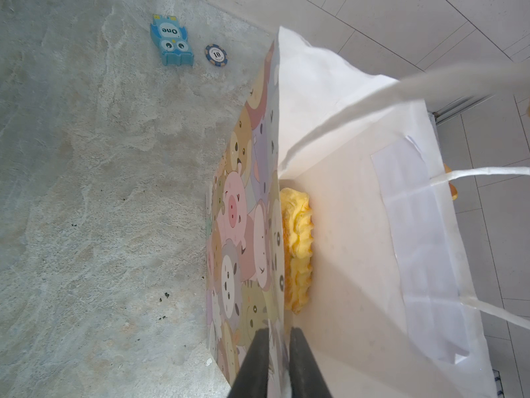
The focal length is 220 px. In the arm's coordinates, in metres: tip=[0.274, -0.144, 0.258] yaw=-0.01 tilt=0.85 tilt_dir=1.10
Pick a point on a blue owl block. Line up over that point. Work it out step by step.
Blue owl block: pixel (169, 35)
Where the gripper would land: (245, 320)
Error right in the image ≈ -0.079 m
Error up in the image ≈ 0.365 m
Image right, in the arm's axes = (cos(yaw), sin(yaw)) = (cos(-0.01), sin(-0.01)) = (1.000, -0.010)
Image up, in the arm's axes = (-sin(yaw), cos(yaw)) = (0.010, 1.000)
Move = error right × image right + error up × image up = -0.079 × (1.000, -0.010) + 0.365 × (0.010, 1.000) = (-0.075, 0.366) m
New position = tip + move = (0.274, -0.144) + (-0.075, 0.366) = (0.199, 0.222) m
Distance to move = √((-0.075)² + 0.366²) = 0.374 m
Lined up before moving (within 0.02 m)? 0.374 ≥ 0.02, so no
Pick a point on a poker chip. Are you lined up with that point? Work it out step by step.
Poker chip: pixel (215, 54)
Where the gripper would land: (245, 320)
Error right in the image ≈ -0.006 m
Error up in the image ≈ 0.380 m
Image right, in the arm's axes = (cos(yaw), sin(yaw)) = (cos(-0.01), sin(-0.01)) = (1.000, -0.010)
Image up, in the arm's axes = (-sin(yaw), cos(yaw)) = (0.010, 1.000)
Move = error right × image right + error up × image up = -0.006 × (1.000, -0.010) + 0.380 × (0.010, 1.000) = (-0.002, 0.380) m
New position = tip + move = (0.274, -0.144) + (-0.002, 0.380) = (0.272, 0.236) m
Distance to move = √((-0.002)² + 0.380²) = 0.380 m
Lined up (within 0.02 m)? 0.380 ≥ 0.02, so no
